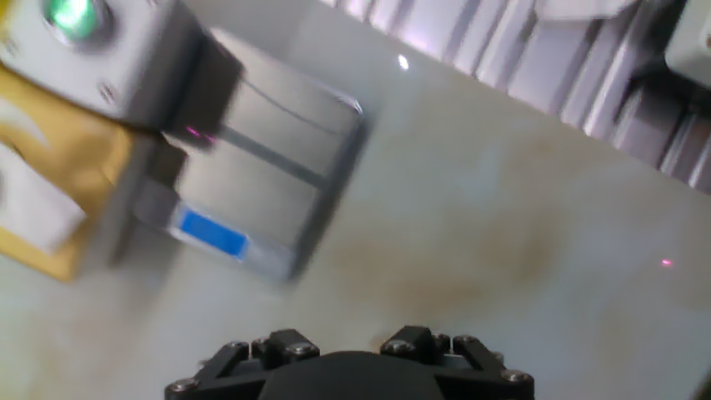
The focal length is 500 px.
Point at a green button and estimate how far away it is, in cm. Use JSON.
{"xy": [72, 18], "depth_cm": 24.0}
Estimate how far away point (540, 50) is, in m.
0.336
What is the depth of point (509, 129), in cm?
33.2
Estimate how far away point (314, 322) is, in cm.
32.7
